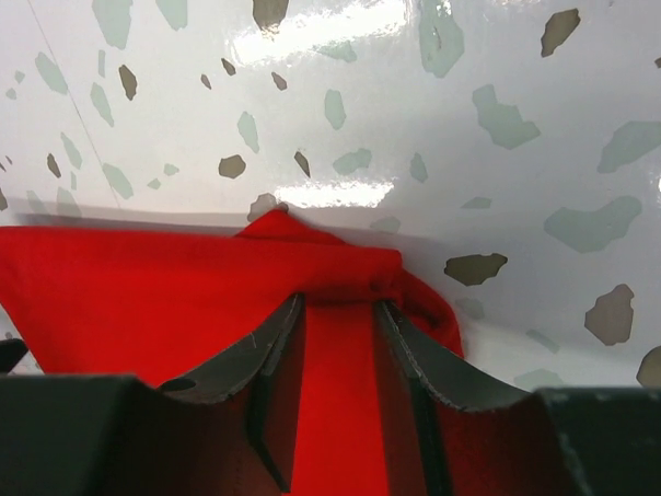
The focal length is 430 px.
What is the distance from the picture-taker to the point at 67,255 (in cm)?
20.9

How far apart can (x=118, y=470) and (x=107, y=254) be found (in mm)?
183

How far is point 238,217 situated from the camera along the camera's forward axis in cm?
17.1

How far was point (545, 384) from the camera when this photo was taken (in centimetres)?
14.1

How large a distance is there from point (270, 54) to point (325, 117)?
0.025 meters

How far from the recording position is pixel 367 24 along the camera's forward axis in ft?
0.373

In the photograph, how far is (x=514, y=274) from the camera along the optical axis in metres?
0.127

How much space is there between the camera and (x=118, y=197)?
0.202 m

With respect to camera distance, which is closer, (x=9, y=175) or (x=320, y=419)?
(x=320, y=419)

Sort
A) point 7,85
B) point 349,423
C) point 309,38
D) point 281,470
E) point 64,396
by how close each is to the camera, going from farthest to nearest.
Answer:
point 7,85 → point 349,423 → point 309,38 → point 281,470 → point 64,396

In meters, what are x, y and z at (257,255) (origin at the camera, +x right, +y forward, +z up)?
(-0.026, 0.158, -0.003)

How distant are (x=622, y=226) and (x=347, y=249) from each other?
79 mm

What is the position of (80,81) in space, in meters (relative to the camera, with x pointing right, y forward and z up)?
(-0.102, 0.176, 0.068)

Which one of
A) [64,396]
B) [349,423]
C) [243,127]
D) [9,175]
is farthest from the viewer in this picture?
[9,175]

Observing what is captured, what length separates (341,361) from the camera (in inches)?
6.50

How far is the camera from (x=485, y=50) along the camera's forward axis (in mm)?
104

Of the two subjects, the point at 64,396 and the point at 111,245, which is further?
the point at 111,245

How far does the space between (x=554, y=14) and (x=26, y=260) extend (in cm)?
25.1

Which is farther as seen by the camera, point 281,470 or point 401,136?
point 401,136

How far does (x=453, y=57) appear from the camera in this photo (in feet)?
0.353

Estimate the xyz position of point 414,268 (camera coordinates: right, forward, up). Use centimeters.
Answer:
(2.8, 14.4, -0.7)

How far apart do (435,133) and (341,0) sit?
0.043 m

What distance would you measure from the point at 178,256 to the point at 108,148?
60 mm
